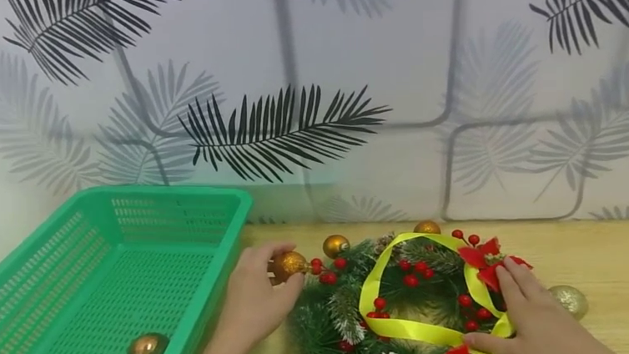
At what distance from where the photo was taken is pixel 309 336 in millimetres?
452

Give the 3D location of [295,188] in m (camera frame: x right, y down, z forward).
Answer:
(-0.026, 0.019, 0.614)

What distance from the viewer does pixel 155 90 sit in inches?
21.99

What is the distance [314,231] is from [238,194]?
14.3cm

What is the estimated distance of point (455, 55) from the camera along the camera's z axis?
0.50 m

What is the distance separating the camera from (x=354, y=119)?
54.9 cm

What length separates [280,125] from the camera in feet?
1.86

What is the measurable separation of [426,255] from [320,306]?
141mm

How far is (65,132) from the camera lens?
24.58 inches

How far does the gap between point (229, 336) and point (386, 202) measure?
337mm

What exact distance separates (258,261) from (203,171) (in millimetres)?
244

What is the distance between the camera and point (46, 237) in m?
0.57

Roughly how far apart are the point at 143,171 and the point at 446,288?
1.479 ft

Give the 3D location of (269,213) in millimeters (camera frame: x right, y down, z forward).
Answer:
(-70, 65, 687)

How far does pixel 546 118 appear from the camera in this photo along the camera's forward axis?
0.53 m

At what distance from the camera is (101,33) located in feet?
1.71

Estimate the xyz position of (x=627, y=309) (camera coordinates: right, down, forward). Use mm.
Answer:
(386, 180, 497)

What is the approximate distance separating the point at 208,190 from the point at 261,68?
21.9 cm
